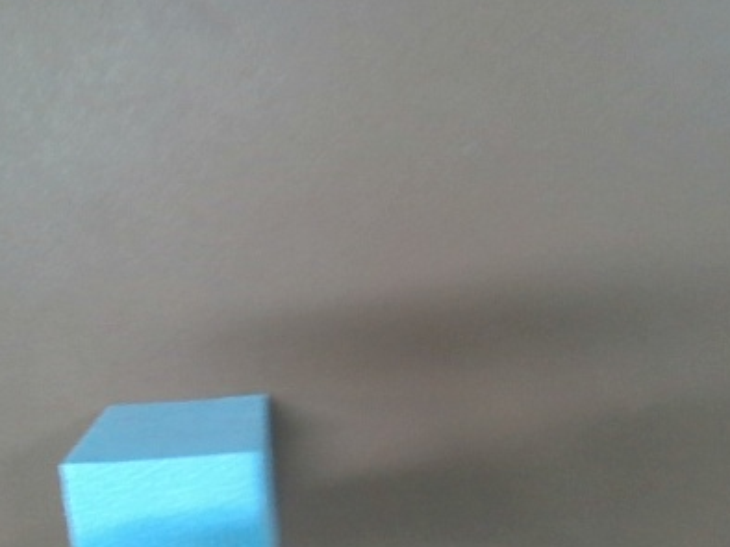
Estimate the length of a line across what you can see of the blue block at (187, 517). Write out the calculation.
Real size ~ 5.7 cm
Edge pixels: (68, 525), (272, 512)
Apparent size = sqrt((272 - 68)**2 + (525 - 512)**2) = 204 px
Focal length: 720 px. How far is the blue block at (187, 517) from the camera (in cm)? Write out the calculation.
Distance from the camera = focal length * real size / apparent size = 720 * 5.7 / 204 = 20.1 cm
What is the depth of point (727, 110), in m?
0.252
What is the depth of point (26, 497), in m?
0.278
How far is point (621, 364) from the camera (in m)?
0.269
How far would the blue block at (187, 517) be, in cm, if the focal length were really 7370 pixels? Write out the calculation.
Distance from the camera = focal length * real size / apparent size = 7370 * 5.7 / 204 = 205.9 cm
